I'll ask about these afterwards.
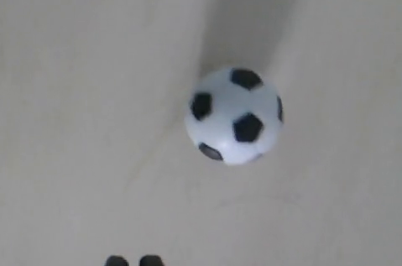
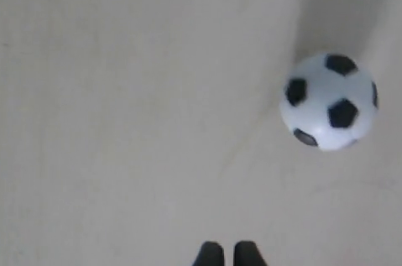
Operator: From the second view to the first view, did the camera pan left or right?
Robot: right
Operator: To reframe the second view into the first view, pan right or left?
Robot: right
